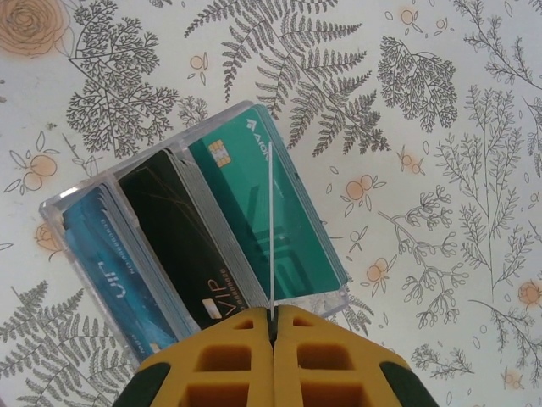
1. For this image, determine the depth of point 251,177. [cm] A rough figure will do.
14 cm
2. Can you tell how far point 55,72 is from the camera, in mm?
179 mm
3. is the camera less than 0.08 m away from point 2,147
no
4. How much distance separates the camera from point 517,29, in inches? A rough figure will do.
10 in
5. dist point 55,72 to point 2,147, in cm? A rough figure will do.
5 cm
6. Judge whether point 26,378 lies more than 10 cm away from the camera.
yes
